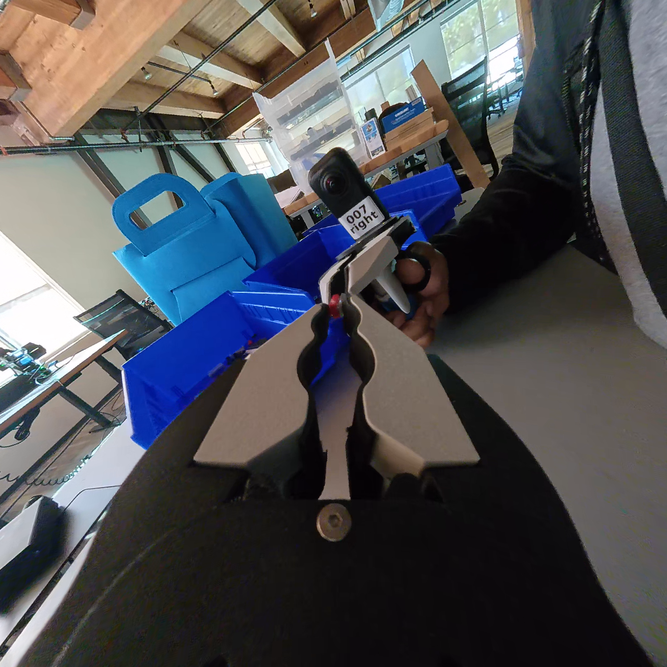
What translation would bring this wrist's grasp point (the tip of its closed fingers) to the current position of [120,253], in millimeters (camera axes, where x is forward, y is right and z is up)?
(427, -442, 149)

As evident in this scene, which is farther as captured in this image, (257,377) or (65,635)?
(257,377)

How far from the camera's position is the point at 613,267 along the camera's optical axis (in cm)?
26.2

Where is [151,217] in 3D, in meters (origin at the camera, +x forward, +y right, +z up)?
(4.918, -3.196, 2.030)

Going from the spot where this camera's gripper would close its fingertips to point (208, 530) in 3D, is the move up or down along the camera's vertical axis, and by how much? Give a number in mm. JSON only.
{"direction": "down", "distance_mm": 51}

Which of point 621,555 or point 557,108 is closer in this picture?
point 621,555

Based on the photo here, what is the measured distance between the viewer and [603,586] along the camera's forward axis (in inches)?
5.04

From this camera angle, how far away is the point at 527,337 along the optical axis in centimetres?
25.9

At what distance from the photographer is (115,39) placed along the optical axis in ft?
9.78

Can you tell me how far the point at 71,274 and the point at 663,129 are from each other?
496.0 centimetres

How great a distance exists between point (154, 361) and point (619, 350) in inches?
22.70

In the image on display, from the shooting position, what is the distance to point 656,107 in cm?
13.3

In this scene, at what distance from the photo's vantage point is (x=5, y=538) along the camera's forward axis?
1.112 ft

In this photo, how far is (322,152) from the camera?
151.8 centimetres

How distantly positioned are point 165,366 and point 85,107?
192.11 inches

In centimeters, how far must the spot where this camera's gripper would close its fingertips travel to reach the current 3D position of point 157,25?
454.7

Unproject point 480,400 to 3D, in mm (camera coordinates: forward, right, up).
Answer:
(79, 42, -19)

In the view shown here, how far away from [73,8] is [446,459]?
189.27 inches

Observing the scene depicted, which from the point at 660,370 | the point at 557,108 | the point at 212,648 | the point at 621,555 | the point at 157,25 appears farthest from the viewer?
the point at 157,25

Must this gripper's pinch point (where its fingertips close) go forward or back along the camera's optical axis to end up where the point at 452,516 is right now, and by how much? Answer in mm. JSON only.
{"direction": "back", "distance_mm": 101}

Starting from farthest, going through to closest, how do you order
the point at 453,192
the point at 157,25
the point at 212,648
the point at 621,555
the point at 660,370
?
the point at 157,25 → the point at 453,192 → the point at 660,370 → the point at 621,555 → the point at 212,648

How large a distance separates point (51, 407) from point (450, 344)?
13.687 feet

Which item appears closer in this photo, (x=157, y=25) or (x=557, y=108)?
(x=557, y=108)

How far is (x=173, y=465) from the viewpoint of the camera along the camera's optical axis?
2.50 inches

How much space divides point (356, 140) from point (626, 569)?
68.25 inches

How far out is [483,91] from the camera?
66.37 inches

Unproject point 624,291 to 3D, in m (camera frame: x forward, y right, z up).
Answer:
(0.251, 0.260, 0.038)
